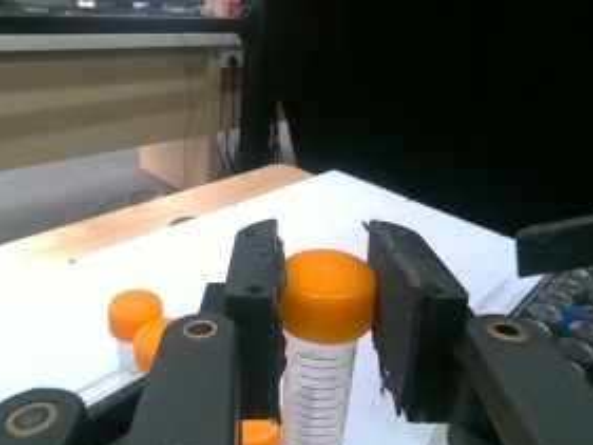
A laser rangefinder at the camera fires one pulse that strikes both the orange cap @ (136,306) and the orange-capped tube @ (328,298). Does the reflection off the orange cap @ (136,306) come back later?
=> yes
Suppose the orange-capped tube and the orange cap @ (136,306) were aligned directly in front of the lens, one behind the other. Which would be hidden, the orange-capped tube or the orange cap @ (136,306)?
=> the orange cap
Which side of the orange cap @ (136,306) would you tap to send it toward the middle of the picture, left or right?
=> left
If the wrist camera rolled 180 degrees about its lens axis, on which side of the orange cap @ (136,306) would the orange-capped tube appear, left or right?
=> left
